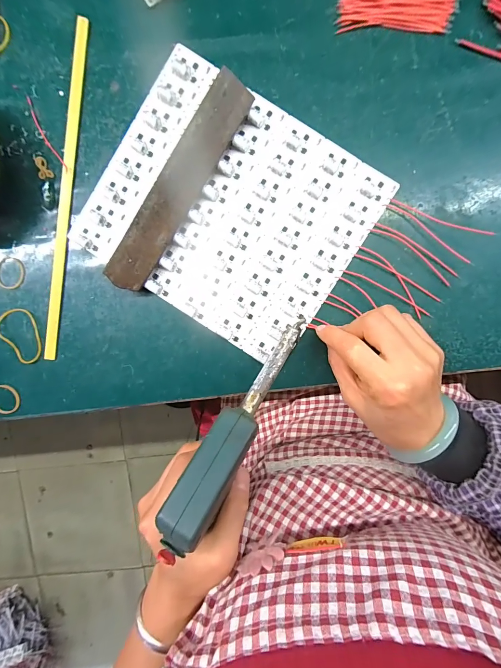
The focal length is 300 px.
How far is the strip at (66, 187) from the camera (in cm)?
28.6
